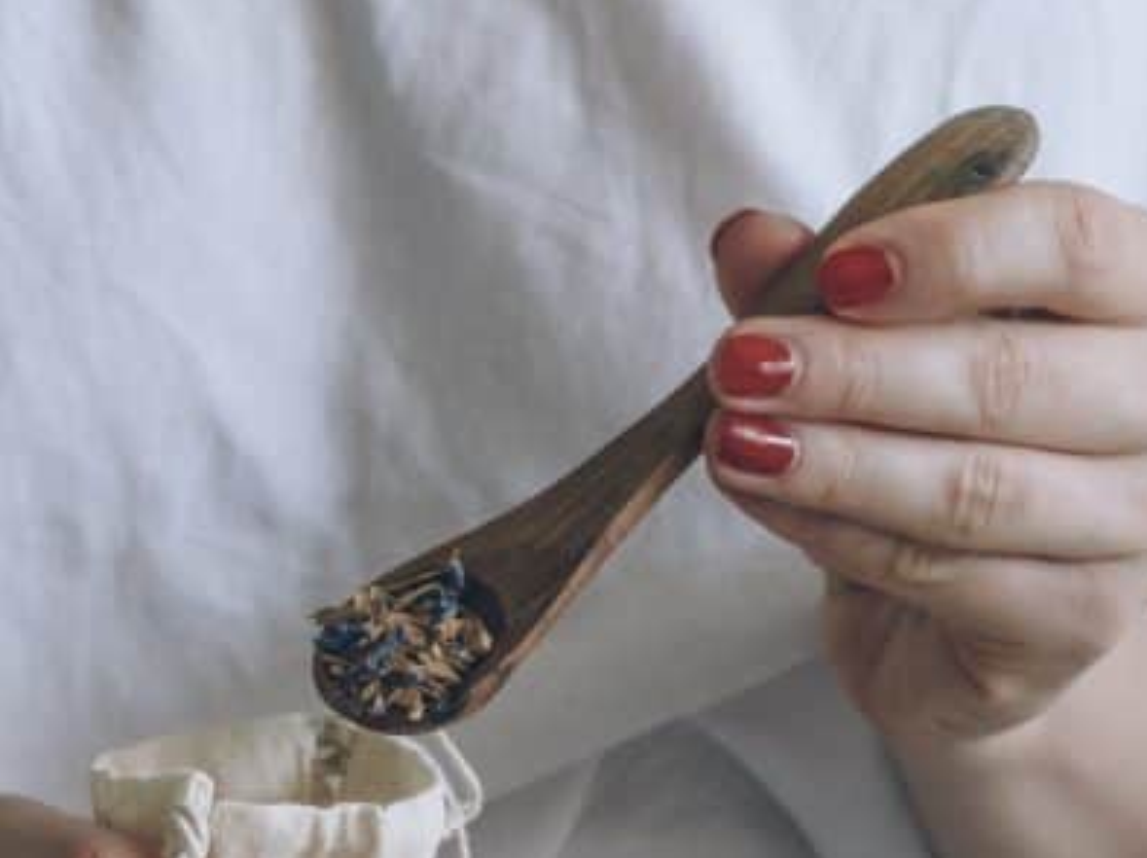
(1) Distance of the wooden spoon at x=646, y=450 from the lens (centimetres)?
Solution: Roughly 83.0 centimetres from the viewpoint.
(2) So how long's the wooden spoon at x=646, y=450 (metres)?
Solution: About 0.137 metres, I think.
